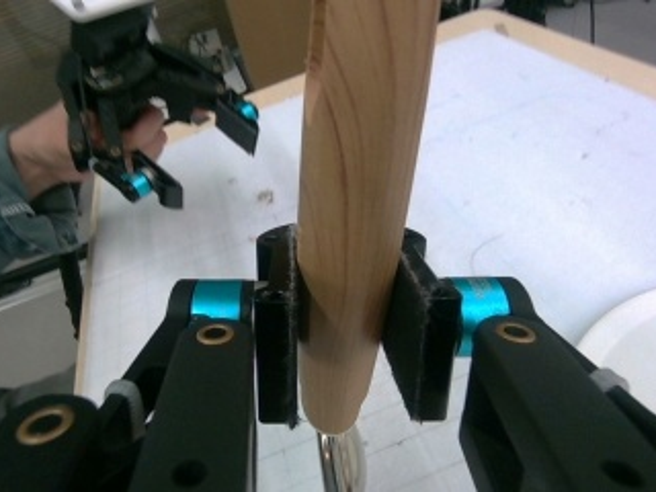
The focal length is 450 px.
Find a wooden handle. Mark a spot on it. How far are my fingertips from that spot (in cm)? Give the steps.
Where the fingertips would meet: pixel (326, 270), depth: about 11.2 cm
Wooden handle: pixel (372, 35), depth: about 6.3 cm
Forward = object depth - fingertip depth = 6.3 - 11.2 = -4.9 cm
Right of the fingertips: about 0.3 cm
Down from the fingertips: about -3.6 cm
Straight-line distance = sqrt(forward^2 + right^2 + down^2) = sqrt((-4.9)^2 + 0.3^2 + (-3.6)^2) = 6.1 cm
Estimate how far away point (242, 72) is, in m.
2.049
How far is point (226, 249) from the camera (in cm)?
37.4
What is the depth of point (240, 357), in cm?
6.3
